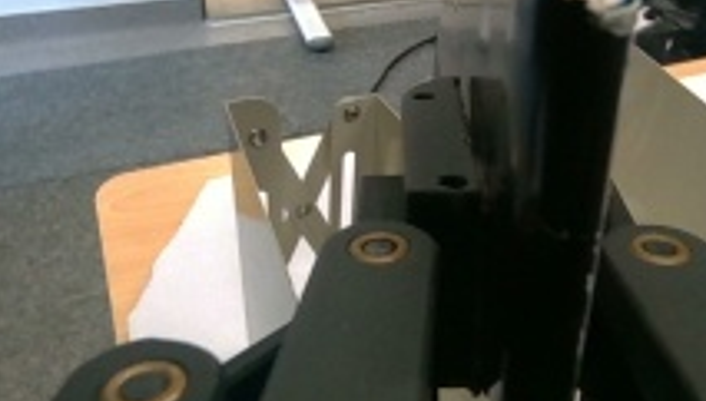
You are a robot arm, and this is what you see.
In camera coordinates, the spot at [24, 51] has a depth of 1.8 m.
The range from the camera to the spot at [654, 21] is 2.0 m.
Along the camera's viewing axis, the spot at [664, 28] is 2.0 m out.
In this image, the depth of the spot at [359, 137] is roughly 0.4 m.
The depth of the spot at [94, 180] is 1.5 m.
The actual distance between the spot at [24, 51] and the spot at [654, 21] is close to 1.7 m.
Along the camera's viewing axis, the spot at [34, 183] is 1.5 m out.
